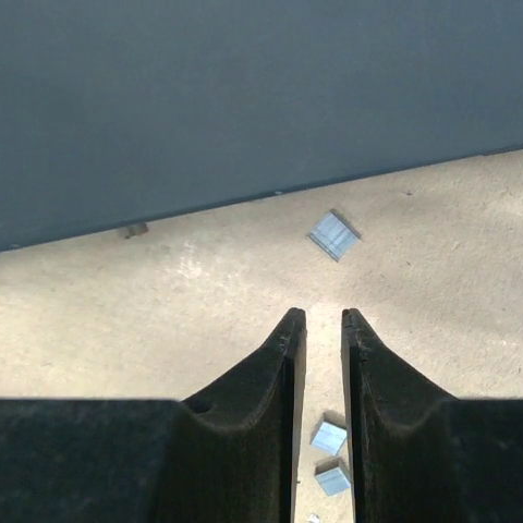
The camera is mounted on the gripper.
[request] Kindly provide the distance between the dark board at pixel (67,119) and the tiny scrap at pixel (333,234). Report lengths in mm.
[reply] ~93 mm
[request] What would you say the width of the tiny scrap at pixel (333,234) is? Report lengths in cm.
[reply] ~1.5 cm
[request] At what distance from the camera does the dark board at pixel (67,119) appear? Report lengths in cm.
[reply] ~12.7 cm
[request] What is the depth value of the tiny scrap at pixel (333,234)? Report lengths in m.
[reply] ~0.177 m
